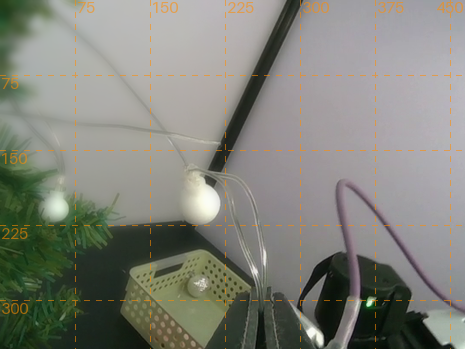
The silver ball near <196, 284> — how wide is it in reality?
48 mm

